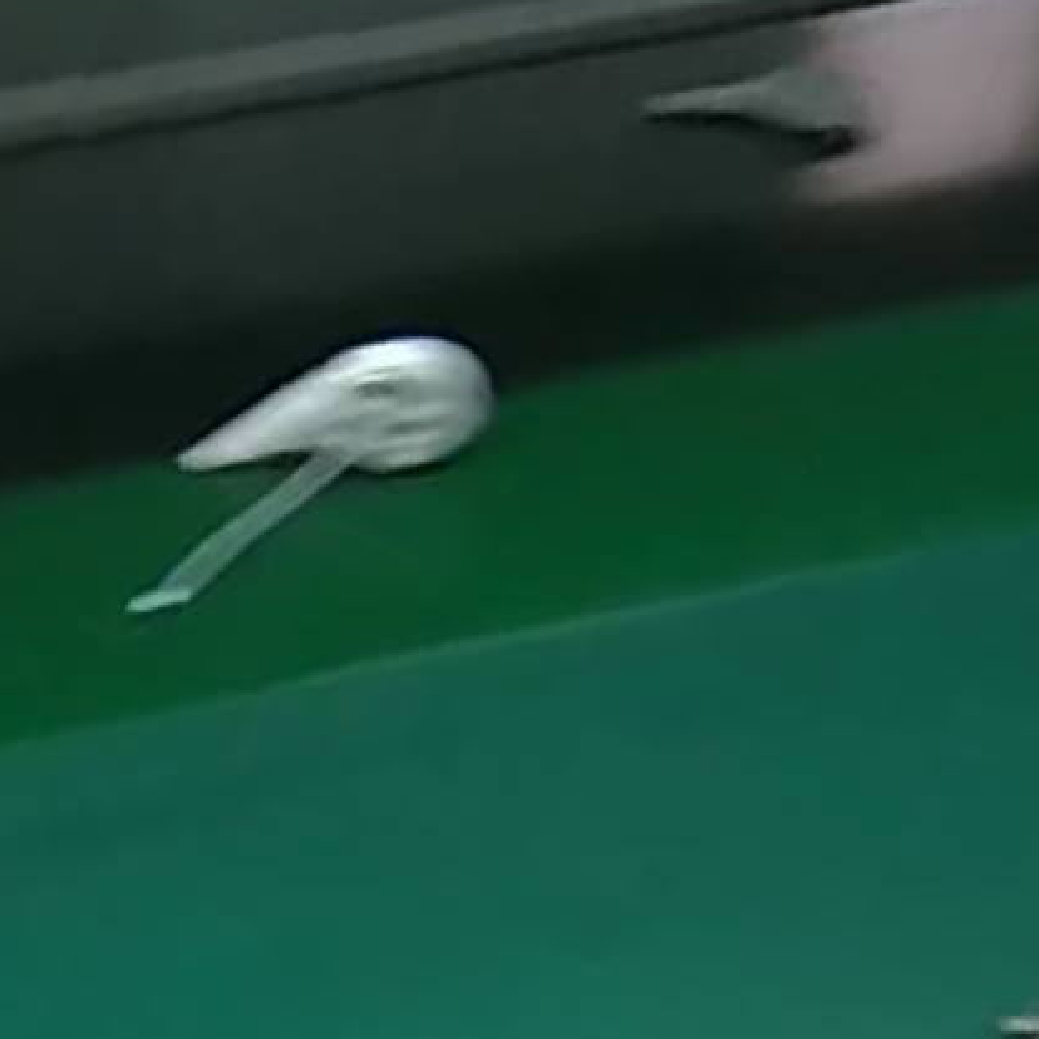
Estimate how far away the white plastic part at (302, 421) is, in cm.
68.6
